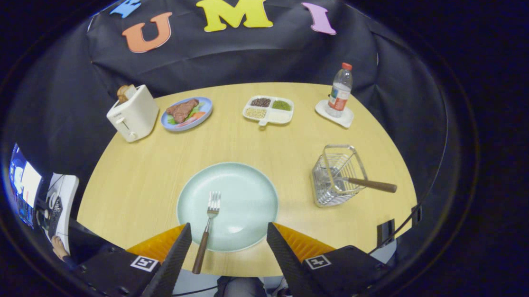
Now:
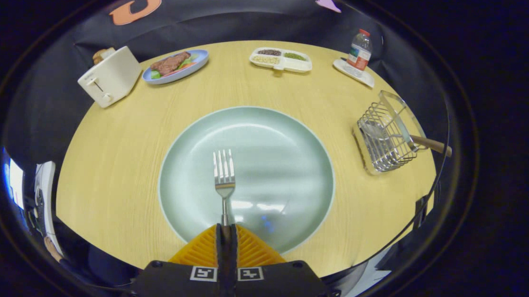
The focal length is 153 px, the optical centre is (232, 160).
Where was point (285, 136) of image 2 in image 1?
[255, 183]
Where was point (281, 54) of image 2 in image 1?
[270, 103]
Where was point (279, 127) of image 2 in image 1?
[251, 177]
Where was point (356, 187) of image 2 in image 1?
[304, 217]
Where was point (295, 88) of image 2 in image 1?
[273, 142]
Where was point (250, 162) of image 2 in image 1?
[230, 199]
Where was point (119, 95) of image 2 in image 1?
[142, 134]
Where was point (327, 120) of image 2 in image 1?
[291, 168]
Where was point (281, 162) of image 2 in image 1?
[249, 200]
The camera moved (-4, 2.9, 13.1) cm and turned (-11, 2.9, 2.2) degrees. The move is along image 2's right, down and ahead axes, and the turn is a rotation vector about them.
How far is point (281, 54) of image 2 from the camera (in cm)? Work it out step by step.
Match in image 1: (270, 103)
Lens distortion: too large to triangulate
Estimated depth ≈ 30.9 cm
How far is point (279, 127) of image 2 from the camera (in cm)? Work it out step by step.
Match in image 1: (251, 177)
Lens distortion: too large to triangulate
Estimated depth ≈ 19.8 cm
